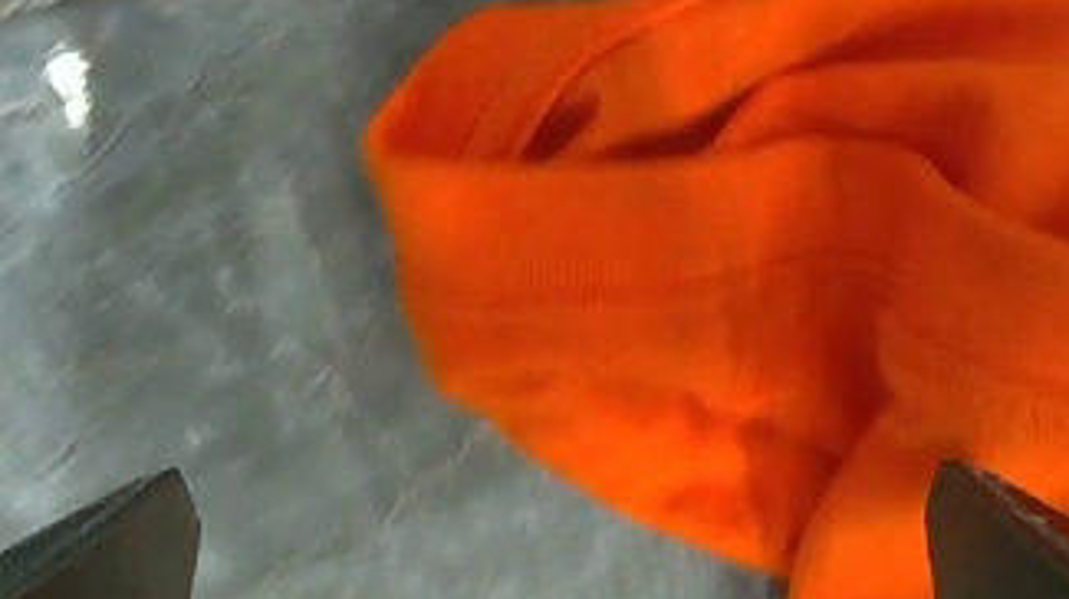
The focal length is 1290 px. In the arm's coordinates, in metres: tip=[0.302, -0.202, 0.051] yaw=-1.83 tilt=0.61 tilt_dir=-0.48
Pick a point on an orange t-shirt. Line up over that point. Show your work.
Orange t-shirt: pixel (761, 255)
Spot straight below the gripper: (525, 416)
Offset right in the image ≈ 0.030 m
Offset up in the image ≈ 0.024 m
Image right, in the arm's axes = (cos(yaw), sin(yaw)) = (cos(-1.83), sin(-1.83)) = (-0.256, -0.967)
Image up, in the arm's axes = (-sin(yaw), cos(yaw)) = (0.967, -0.256)
Move = offset right · image right + offset up · image up = 0.030 · (-0.256, -0.967) + 0.024 · (0.967, -0.256) = (0.016, -0.035) m
New position = tip + move = (0.302, -0.202) + (0.016, -0.035) = (0.318, -0.237) m
Distance to move = √(0.016² + (-0.035)²) = 0.038 m
Lined up already (within 0.02 m)? 0.038 ≥ 0.02, so no
